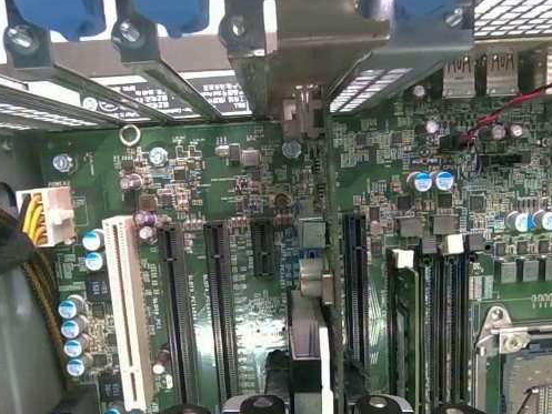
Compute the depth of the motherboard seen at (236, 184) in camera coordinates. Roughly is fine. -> 195 millimeters
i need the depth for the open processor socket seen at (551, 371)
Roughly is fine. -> 201 millimeters
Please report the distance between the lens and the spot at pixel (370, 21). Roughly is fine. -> 82 millimeters
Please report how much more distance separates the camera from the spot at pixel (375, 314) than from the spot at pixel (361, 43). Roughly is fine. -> 115 millimeters
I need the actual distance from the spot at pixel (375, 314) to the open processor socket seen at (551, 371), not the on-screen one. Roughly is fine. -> 91 millimeters
